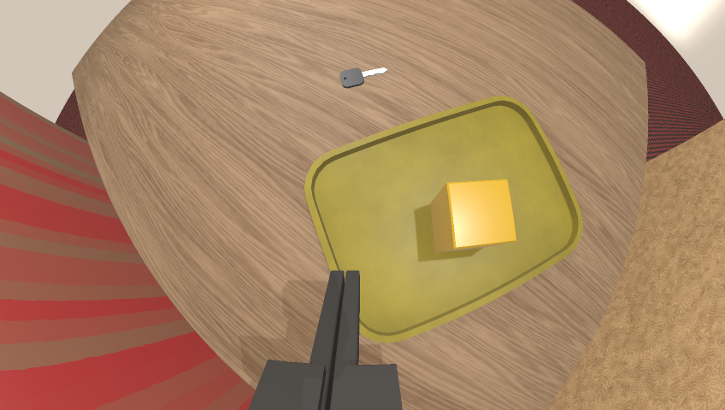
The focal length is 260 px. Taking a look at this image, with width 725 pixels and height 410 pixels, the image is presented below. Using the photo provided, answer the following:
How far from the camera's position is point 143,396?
0.233 metres

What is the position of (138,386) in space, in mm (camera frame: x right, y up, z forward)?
(-366, -296, 242)

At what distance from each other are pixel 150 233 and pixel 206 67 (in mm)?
265

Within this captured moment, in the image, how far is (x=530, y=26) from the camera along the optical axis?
0.303 m

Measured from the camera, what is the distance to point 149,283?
499mm

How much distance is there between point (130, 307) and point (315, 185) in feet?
1.709

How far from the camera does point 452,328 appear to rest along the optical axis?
0.227m

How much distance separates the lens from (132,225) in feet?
0.921

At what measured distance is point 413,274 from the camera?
23.9 cm

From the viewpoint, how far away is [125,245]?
0.522 metres

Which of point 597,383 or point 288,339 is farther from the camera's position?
point 597,383

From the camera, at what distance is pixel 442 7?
31.7 centimetres

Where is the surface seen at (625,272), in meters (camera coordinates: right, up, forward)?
(0.650, -0.168, 0.402)

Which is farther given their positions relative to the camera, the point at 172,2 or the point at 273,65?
the point at 172,2

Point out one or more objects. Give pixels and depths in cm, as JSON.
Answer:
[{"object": "block", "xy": [473, 215], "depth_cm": 17.5}, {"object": "key", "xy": [357, 76], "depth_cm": 29.1}, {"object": "tray", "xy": [394, 215], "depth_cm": 25.2}]

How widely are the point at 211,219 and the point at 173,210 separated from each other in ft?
0.230

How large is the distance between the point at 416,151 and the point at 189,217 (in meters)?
0.277
